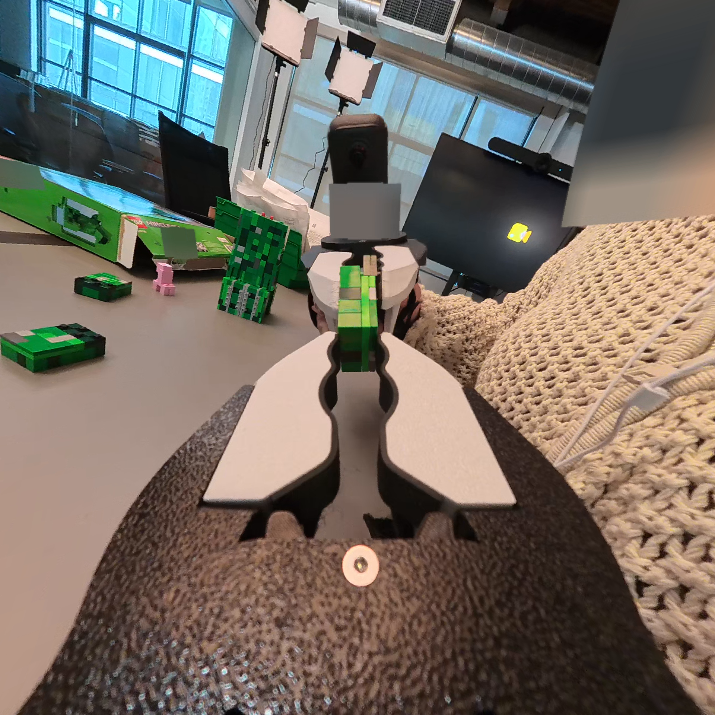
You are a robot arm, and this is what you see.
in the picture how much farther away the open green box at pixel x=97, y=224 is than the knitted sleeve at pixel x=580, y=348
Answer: 27.4 cm.
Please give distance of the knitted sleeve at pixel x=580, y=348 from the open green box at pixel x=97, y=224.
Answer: 60.4 cm.
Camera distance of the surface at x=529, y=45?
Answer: 266.4 cm.
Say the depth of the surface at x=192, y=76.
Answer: 389.8 cm.
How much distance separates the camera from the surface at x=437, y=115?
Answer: 364.8 cm.
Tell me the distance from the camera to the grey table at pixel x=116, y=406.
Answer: 21.4 cm.
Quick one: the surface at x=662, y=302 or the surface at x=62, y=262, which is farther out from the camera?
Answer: The surface at x=62, y=262.
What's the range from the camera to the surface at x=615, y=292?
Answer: 17.4 cm.
